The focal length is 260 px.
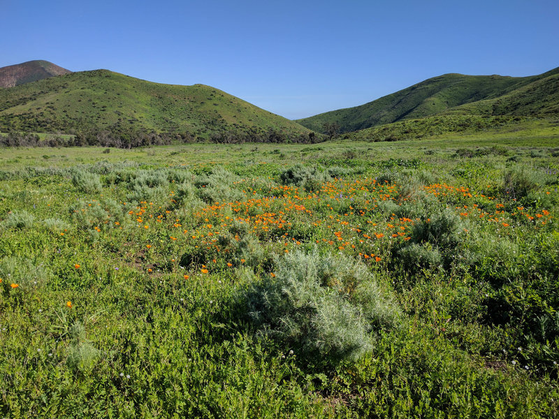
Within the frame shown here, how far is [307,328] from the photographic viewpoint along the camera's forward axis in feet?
8.65

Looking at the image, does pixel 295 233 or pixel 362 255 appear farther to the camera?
pixel 295 233

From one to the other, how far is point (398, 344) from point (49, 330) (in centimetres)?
366

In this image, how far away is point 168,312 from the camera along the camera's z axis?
10.0 feet

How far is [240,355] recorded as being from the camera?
2.48 m

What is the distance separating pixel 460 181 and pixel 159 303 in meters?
9.98

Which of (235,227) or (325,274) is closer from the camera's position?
(325,274)

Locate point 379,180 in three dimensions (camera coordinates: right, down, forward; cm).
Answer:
(377, -110, 1002)

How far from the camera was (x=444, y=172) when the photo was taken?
1090 cm

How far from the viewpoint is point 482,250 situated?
4156 mm

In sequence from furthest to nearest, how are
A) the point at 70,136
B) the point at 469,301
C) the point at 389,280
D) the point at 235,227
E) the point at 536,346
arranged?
the point at 70,136
the point at 235,227
the point at 389,280
the point at 469,301
the point at 536,346

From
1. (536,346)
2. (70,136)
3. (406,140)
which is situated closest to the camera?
(536,346)

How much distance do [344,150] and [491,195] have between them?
69.0 feet

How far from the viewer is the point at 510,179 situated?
7.55 m

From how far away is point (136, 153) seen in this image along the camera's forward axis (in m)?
36.9

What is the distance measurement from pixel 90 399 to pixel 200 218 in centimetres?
464

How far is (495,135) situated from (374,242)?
55.3 metres

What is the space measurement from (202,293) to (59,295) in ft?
6.08

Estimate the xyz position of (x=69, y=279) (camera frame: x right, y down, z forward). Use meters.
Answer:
(-3.10, 1.04, 3.92)

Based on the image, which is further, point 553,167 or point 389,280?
point 553,167

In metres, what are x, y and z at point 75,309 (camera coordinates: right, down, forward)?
(-2.51, 1.23, 3.25)

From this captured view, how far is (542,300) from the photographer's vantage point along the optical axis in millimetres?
3098

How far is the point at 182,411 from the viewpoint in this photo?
6.79 feet
